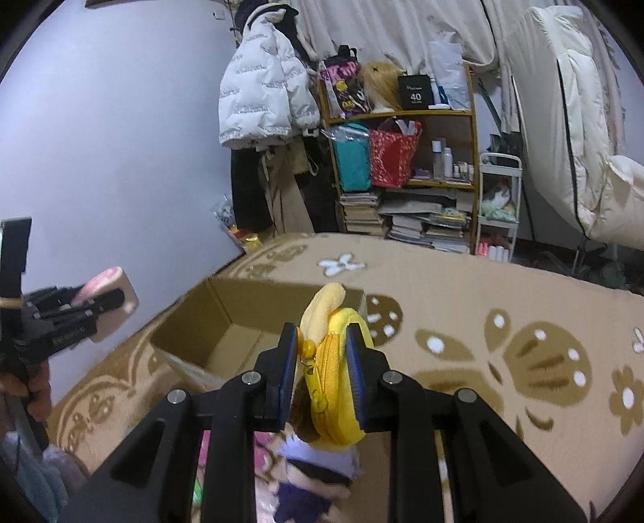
<question>Camera distance of the surface at x=139, y=364? Measure in cm. Digits only.</question>
<answer>36.6</answer>
<question>Camera-wise, the surface at x=155, y=426 or the surface at x=332, y=136, which is closer?</question>
<answer>surface at x=155, y=426</answer>
<question>Which of these is closer to the viewer: the surface at x=301, y=470 or the surface at x=352, y=172?</question>
<answer>surface at x=301, y=470</answer>
